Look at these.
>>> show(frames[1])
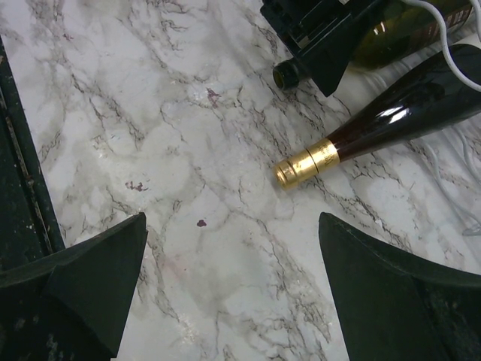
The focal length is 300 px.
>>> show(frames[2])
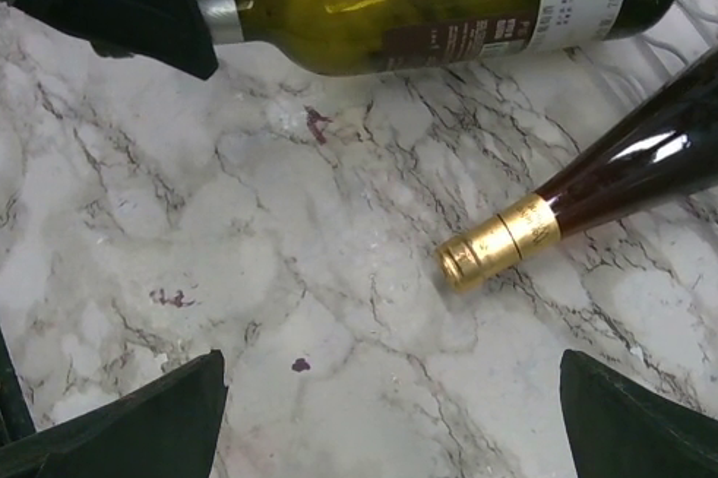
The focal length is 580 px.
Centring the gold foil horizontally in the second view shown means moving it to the left.
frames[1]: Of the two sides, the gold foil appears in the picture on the right.
